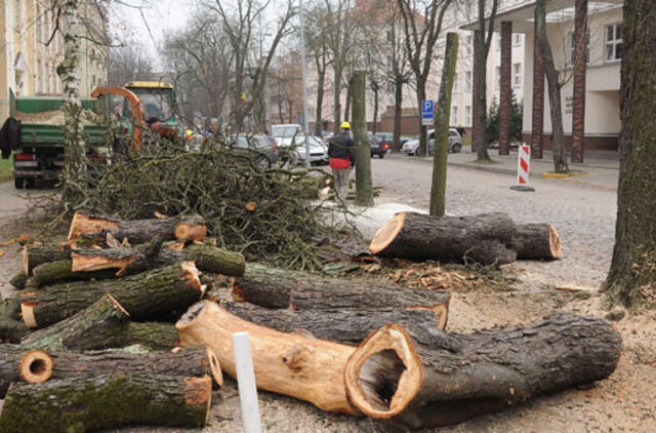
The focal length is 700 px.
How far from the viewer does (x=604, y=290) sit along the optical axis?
5.81 metres

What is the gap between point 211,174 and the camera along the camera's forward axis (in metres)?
8.83

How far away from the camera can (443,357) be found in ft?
12.3

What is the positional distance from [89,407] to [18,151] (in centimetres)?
1566

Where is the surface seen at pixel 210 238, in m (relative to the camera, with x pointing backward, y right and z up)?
(-7.81, -1.31, -0.25)

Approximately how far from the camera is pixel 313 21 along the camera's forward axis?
48406mm

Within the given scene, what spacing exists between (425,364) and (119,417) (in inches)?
67.5

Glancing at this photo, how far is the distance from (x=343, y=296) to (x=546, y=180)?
59.8 ft

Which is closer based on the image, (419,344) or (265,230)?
(419,344)

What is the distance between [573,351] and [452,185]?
16.6 meters

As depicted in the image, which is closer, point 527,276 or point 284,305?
point 284,305

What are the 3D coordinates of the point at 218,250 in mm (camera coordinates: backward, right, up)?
(-6410, -1000, -315)

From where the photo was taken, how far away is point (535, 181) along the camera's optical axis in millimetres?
21875

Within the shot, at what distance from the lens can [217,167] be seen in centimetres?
886

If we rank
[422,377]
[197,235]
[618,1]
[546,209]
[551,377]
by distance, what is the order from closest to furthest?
[422,377] → [551,377] → [197,235] → [546,209] → [618,1]

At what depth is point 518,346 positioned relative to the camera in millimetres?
4238

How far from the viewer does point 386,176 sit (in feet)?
81.1

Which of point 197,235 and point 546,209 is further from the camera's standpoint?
point 546,209

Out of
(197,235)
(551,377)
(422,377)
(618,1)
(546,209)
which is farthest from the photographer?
(618,1)

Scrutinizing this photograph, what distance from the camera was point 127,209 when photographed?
9000mm

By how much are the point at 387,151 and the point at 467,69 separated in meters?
22.0

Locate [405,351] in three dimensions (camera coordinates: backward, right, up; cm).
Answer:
(-354, 39, -68)

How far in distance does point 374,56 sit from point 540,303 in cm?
4568
